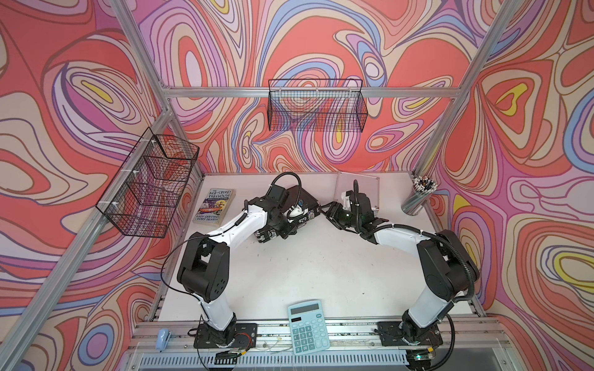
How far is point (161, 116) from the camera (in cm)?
90.3
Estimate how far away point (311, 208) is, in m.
0.950
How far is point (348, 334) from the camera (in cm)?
76.2
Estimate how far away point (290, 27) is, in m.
0.771
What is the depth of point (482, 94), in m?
0.826
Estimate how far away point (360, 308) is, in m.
0.811
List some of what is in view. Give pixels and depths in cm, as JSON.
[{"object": "small blue stapler", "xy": [164, 335], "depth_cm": 72.0}, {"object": "treehouse paperback book", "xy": [216, 205], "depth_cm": 105.4}, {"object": "silver pencil cup", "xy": [423, 187], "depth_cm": 92.6}, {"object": "teal calculator", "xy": [307, 328], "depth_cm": 74.2}]
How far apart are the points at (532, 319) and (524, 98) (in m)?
0.646
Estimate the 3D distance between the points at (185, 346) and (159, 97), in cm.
90.6
